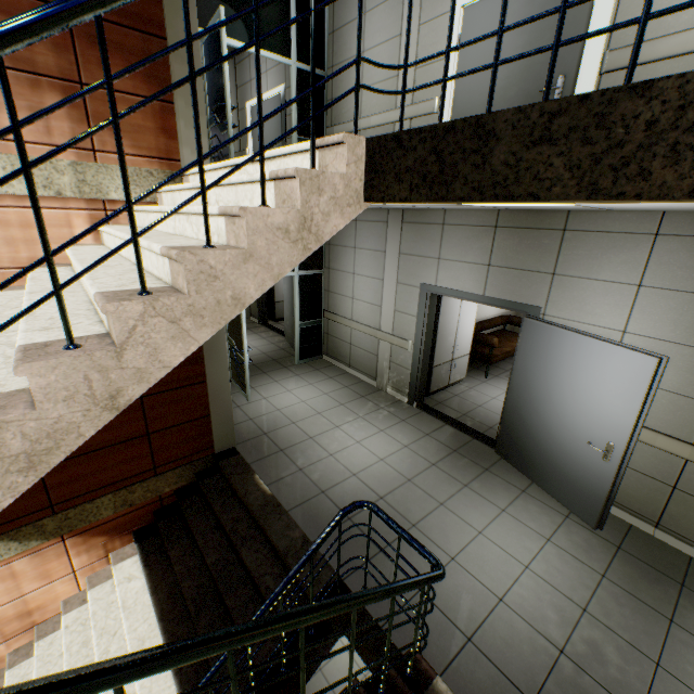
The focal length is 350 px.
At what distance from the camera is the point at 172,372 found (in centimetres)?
414

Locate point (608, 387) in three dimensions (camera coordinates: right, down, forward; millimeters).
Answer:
(2637, 409, 3494)

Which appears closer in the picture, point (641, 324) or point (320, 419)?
point (641, 324)

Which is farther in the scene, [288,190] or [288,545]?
[288,545]

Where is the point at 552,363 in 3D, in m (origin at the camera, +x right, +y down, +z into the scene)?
(2.39, 0.20, 4.03)

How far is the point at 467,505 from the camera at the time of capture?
409 centimetres

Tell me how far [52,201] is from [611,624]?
237 inches

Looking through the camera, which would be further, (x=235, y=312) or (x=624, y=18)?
(x=624, y=18)

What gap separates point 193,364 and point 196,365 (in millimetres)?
42

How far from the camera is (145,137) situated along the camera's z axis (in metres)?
3.33

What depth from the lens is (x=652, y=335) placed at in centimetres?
348

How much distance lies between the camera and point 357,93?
1743 mm

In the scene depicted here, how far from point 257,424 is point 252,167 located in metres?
4.02

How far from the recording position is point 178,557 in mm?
3900

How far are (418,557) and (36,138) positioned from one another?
5061 mm

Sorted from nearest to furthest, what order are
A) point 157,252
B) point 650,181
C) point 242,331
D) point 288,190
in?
1. point 650,181
2. point 157,252
3. point 288,190
4. point 242,331

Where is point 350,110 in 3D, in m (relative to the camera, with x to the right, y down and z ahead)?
(0.07, -4.10, 6.00)

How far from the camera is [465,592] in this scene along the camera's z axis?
3.13 m

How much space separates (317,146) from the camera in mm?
1823

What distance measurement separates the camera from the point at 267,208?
153 centimetres

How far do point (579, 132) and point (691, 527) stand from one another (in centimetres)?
448

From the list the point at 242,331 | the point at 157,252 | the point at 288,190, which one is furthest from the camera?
the point at 242,331

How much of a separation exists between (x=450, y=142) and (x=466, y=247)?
3702 millimetres
